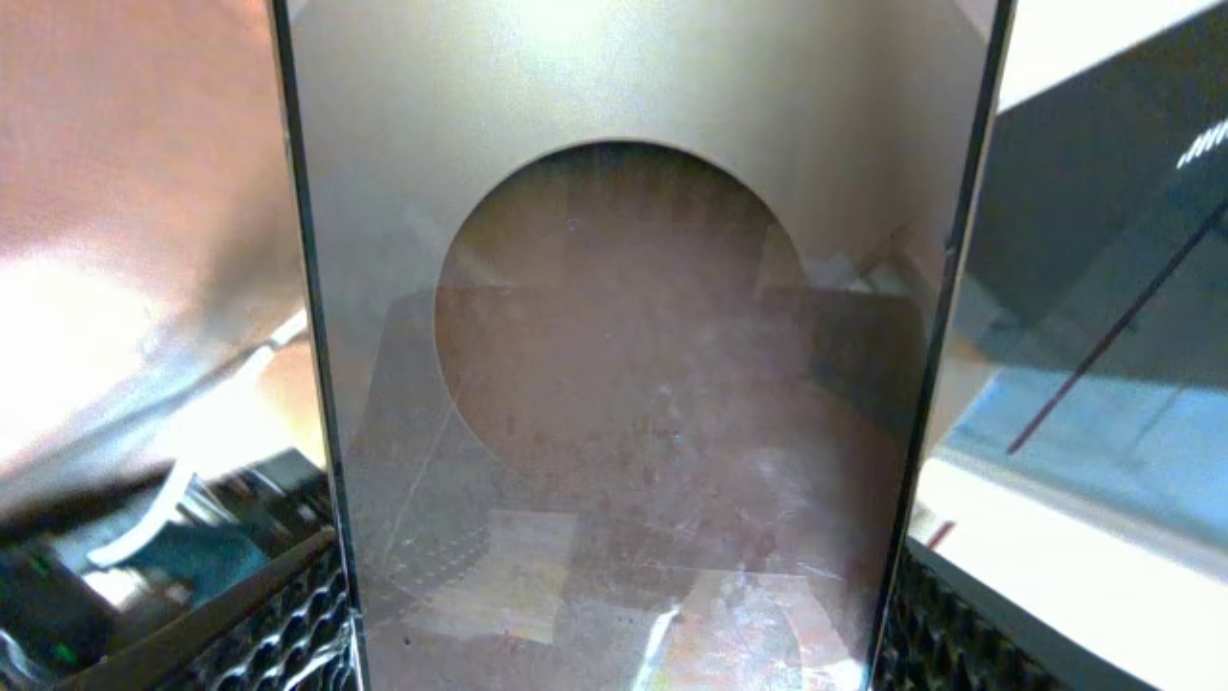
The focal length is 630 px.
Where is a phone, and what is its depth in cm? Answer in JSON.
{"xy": [637, 192], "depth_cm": 7.3}
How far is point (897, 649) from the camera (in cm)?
9.0
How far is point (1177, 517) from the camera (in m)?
0.883
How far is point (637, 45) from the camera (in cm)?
6.8
